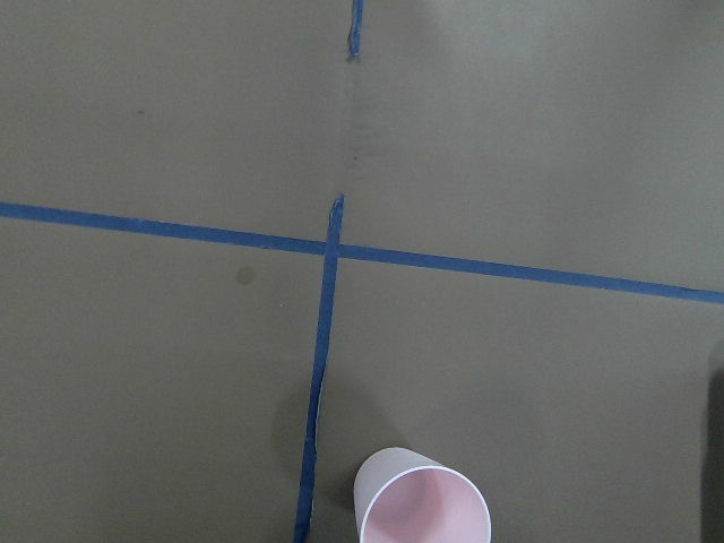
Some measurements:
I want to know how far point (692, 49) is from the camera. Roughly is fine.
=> roughly 45 centimeters
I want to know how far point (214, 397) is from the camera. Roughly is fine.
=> roughly 36 centimeters
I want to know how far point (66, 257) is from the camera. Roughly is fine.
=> roughly 35 centimeters
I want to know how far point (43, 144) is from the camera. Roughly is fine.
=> roughly 35 centimeters
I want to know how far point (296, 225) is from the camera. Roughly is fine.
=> roughly 38 centimeters
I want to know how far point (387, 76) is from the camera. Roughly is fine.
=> roughly 40 centimeters
